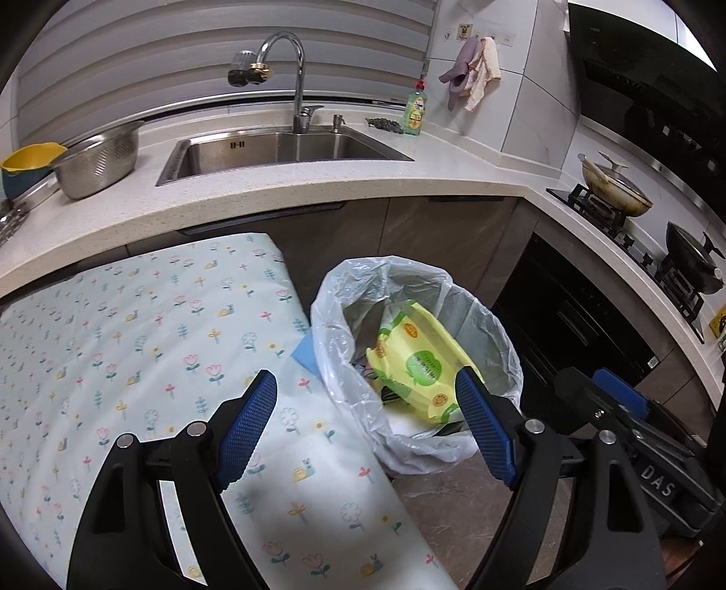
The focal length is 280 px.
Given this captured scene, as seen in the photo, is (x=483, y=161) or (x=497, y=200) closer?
(x=497, y=200)

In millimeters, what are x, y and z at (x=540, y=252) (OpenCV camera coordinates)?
(562, -136, 756)

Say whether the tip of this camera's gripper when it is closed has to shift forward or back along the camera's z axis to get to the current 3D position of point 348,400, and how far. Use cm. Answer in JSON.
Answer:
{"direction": "forward", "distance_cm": 10.3}

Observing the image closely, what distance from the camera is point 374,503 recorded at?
0.573 ft

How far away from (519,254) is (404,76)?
0.85 m

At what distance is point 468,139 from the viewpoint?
856 mm

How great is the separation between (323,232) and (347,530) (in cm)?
47.6

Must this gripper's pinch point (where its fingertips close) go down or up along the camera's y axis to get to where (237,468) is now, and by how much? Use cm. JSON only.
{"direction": "down", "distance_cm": 1.9}

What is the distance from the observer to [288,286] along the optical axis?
34.1 cm

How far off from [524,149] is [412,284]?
0.85m

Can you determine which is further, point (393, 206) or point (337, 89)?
point (337, 89)

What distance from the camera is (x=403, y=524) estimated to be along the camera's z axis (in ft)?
0.53

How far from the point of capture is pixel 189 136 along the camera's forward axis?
654 mm

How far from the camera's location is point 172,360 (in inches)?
9.20

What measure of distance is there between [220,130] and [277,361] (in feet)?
2.74

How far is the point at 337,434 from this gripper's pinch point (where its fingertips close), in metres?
0.12

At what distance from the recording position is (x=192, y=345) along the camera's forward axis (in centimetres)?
25.3

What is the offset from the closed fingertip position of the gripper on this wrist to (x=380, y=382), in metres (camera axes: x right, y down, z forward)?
(0.020, 0.073, 0.201)

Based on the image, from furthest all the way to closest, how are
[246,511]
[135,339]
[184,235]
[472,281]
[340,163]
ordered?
[472,281]
[340,163]
[184,235]
[135,339]
[246,511]

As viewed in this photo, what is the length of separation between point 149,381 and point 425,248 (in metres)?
0.66

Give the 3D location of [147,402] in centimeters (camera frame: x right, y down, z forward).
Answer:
(-20.9, 10.4, 19.5)

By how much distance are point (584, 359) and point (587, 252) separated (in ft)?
1.12

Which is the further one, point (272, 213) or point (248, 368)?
point (272, 213)

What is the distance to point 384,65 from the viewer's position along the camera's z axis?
827mm

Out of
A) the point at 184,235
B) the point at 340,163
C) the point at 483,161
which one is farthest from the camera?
the point at 483,161

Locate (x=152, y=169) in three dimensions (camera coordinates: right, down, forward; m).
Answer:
(-0.468, -0.277, 0.441)

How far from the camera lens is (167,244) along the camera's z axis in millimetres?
365
